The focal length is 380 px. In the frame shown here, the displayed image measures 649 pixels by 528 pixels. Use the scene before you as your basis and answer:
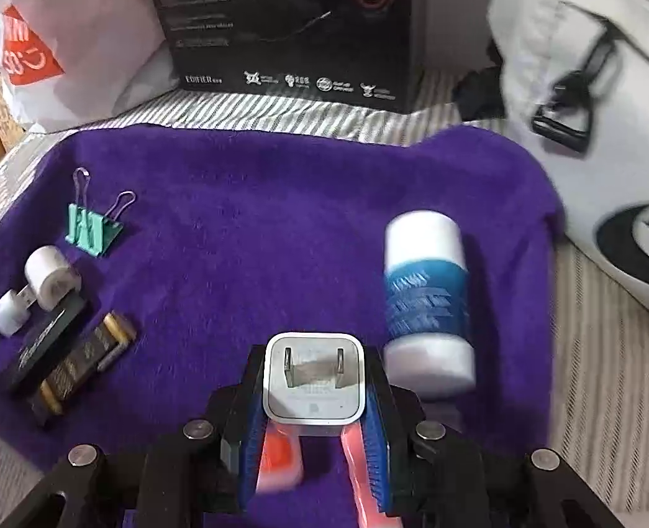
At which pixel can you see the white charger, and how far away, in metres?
(313, 376), 0.101 metres

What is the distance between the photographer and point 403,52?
230mm

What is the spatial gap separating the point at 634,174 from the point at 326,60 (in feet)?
0.72

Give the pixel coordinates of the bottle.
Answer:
(425,300)

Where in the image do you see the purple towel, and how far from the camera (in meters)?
(258, 235), 0.213 meters

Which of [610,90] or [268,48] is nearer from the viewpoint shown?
[610,90]

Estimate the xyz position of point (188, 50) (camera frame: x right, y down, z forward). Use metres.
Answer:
(-0.116, -0.184, 0.277)

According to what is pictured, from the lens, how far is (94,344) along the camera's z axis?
17.1 centimetres

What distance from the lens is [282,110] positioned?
0.29m

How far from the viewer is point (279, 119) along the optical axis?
0.921 ft

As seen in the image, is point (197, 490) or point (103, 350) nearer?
point (197, 490)

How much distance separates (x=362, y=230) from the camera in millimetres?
206

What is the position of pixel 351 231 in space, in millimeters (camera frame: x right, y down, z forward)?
(15, -17, 207)

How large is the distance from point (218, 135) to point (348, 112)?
0.11 metres

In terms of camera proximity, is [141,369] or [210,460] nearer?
[210,460]

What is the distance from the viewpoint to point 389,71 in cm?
24.7

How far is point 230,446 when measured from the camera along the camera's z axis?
0.07 metres

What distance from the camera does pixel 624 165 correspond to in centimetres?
13.2

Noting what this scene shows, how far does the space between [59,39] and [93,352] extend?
0.24m

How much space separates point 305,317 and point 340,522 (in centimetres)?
9.6
